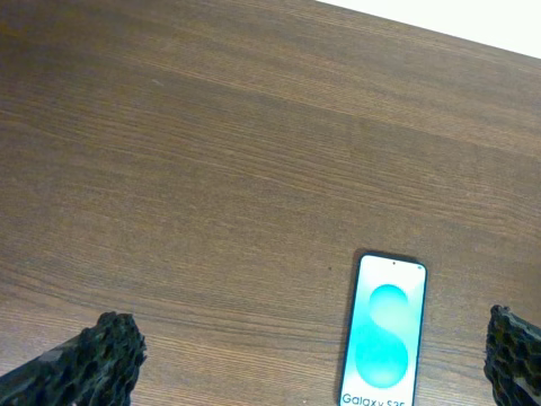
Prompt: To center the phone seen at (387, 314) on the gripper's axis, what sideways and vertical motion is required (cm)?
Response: 7.4 centimeters right and 19.9 centimeters down

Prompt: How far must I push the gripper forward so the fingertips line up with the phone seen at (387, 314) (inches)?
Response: 8.7 inches

